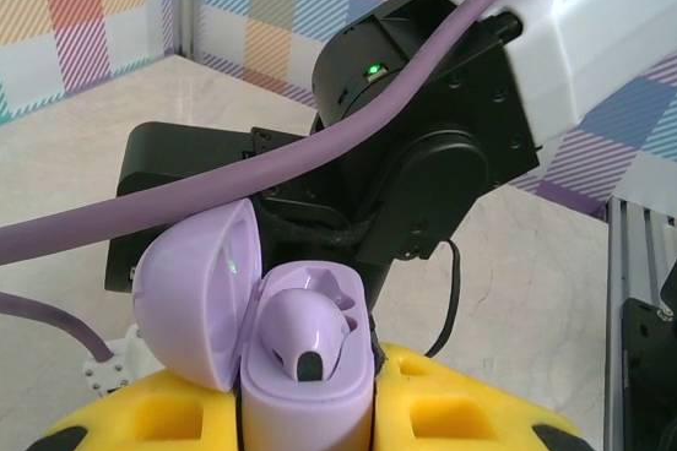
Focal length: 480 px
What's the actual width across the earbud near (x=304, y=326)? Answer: 1.3 cm
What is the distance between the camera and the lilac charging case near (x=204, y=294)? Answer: 6.7 cm
